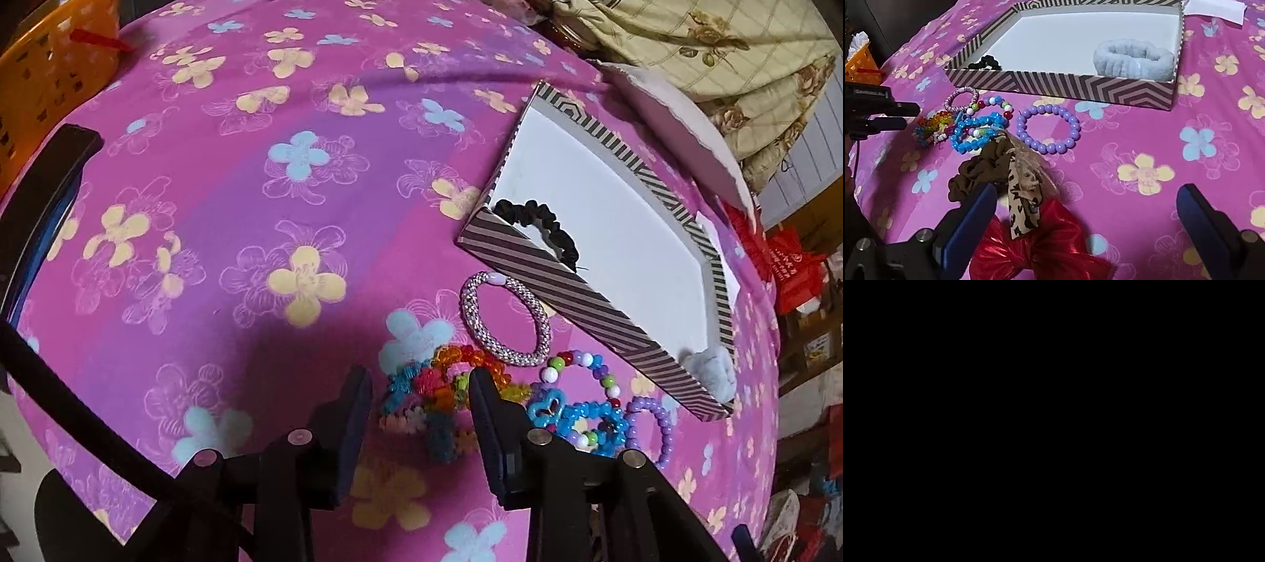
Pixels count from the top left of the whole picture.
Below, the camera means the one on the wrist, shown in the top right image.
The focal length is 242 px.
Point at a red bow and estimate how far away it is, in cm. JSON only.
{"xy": [1040, 254], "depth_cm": 14.5}
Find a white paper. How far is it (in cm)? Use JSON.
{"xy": [1213, 4], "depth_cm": 34.0}
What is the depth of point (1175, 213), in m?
0.165
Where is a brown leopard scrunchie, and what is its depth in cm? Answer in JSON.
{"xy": [1001, 172], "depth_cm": 18.5}
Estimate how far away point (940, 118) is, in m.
0.285
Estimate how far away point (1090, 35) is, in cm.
36.2
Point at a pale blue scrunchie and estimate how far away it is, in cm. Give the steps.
Location: (1134, 59)
Endpoints: (1093, 55), (1175, 63)
Apparent span = √((1175 − 1093)² + (63 − 55)²) = 82 px
Real span ≈ 8.2 cm
Distance = focal length × real span / apparent span = 242 × 8.2 / 82 = 24.2 cm
